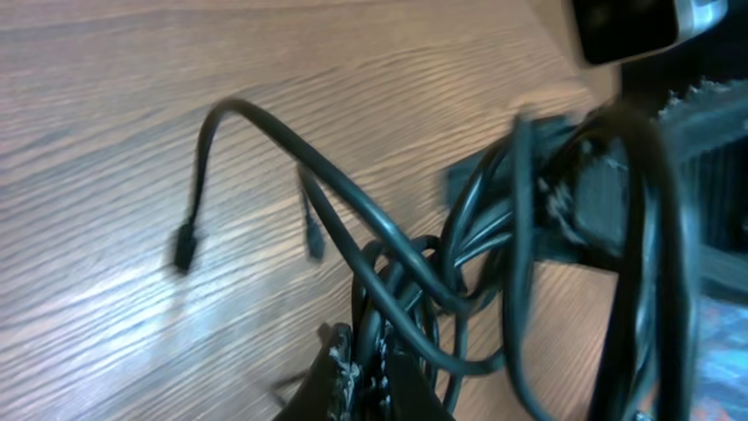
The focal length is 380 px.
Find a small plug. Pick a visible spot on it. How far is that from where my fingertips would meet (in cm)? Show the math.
Where the fingertips would meet: pixel (371, 345), depth ≈ 9.5 cm
Small plug: pixel (185, 246), depth ≈ 29.6 cm
Ahead = object depth − fingertip depth = 29.6 − 9.5 = 20.1 cm
Right of the fingertips ≈ -14.7 cm
Down from the fingertips ≈ -0.6 cm
Distance = √(ahead² + right² + down²) = √(20.1² + (-14.7)² + (-0.6)²) = 24.9 cm
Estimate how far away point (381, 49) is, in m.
0.482
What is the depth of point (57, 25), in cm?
31.2
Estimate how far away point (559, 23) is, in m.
0.696
